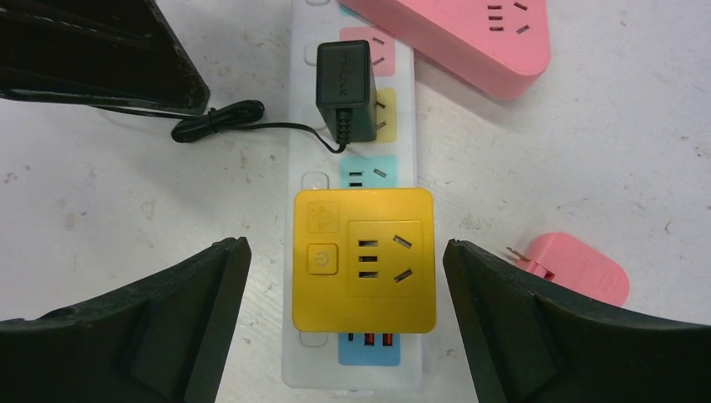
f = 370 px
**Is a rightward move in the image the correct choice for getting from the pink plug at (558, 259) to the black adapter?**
no

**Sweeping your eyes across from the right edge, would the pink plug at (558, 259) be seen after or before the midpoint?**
before

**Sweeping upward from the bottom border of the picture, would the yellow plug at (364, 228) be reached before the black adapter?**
yes

